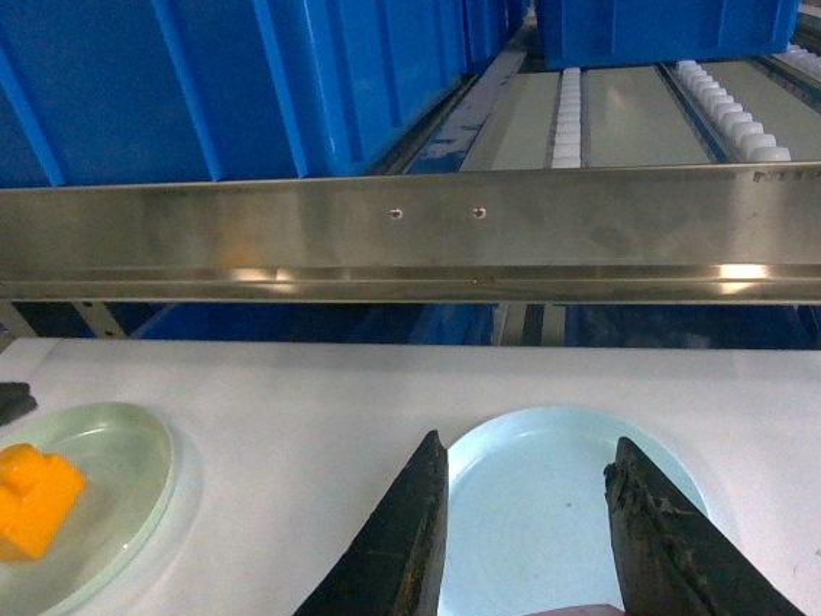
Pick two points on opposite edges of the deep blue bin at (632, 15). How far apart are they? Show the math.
Real size ≈ 32.9 cm
Endpoints: (539, 15), (795, 15)
Size in pixels = 795 − 539 = 256 px
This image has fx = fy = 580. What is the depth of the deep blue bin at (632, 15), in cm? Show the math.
Distance = focal length × real size / size in pixels = 580 × 32.9 / 256 = 74.5 cm
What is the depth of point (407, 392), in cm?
47.4
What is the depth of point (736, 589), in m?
0.065
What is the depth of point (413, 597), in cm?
7.2
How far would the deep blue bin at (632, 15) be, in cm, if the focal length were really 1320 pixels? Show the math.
Distance = focal length × real size / size in pixels = 1320 × 32.9 / 256 = 169.6 cm
